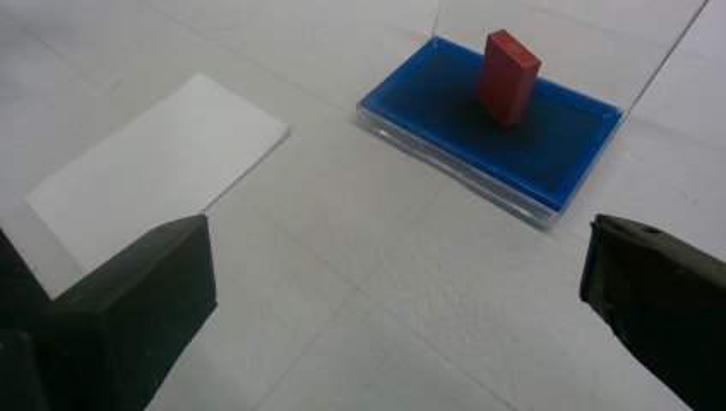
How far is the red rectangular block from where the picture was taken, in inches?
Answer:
7.6 inches.
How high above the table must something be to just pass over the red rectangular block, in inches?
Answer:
2.3 inches.
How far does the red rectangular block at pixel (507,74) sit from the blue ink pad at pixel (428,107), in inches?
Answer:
2.0 inches.
